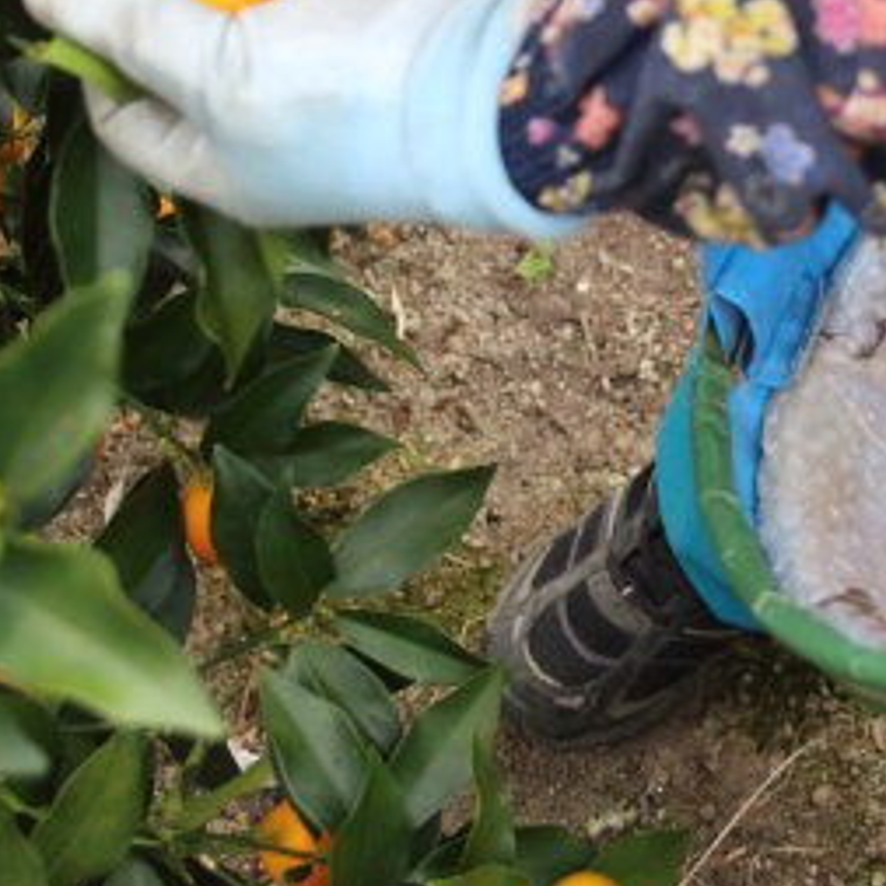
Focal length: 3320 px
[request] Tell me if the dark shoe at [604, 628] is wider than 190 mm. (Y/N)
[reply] N
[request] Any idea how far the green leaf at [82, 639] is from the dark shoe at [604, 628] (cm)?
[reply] About 65.2 cm
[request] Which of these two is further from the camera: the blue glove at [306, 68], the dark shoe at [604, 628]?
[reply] The dark shoe
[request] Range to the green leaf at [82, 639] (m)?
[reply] About 0.797 m
